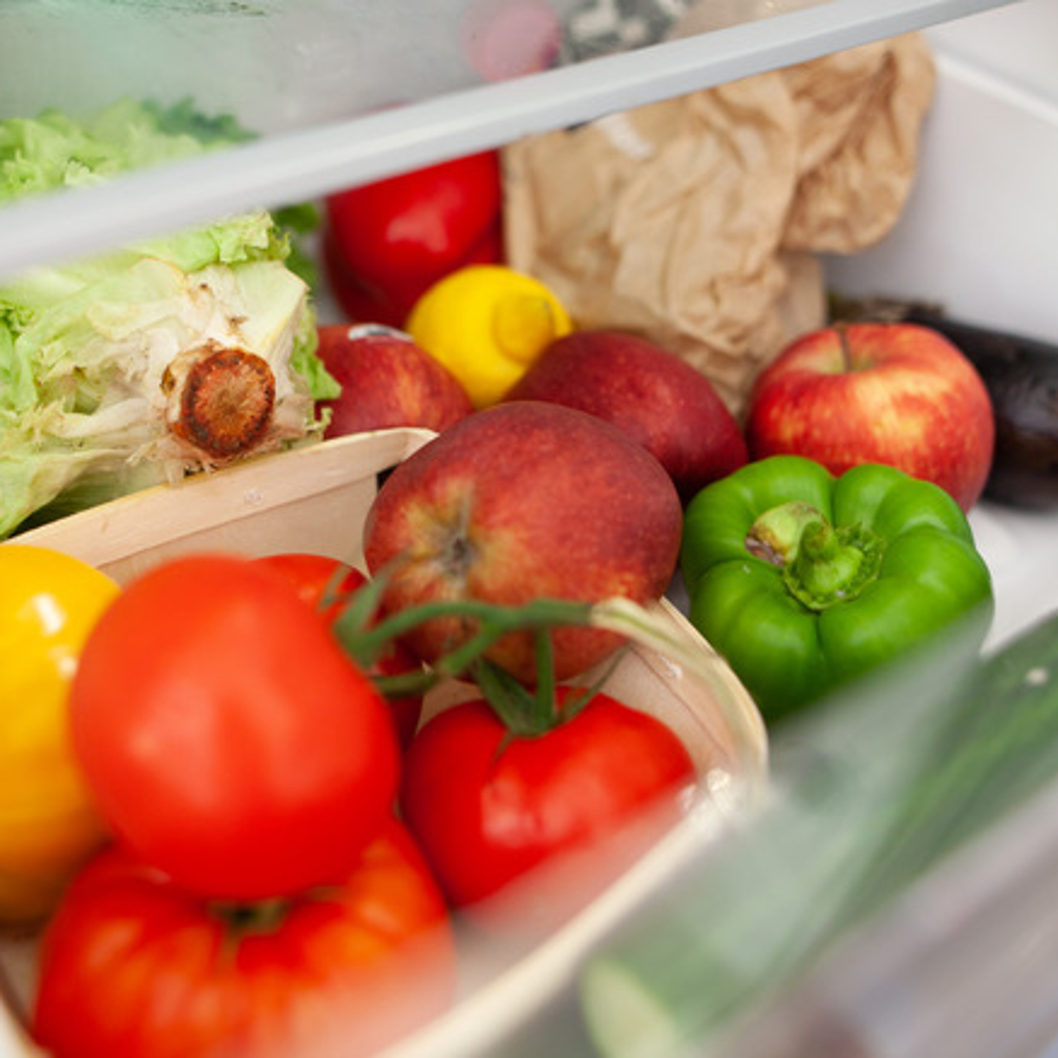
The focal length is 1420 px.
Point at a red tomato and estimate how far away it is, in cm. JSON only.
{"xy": [230, 733], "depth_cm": 26.7}
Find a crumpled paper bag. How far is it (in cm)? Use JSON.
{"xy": [721, 204], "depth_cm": 56.8}
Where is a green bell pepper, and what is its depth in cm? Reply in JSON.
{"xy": [824, 573], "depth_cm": 43.7}
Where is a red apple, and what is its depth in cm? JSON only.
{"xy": [525, 527], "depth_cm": 34.8}
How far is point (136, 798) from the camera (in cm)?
27.1
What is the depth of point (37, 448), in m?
0.404
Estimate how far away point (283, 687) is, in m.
0.271
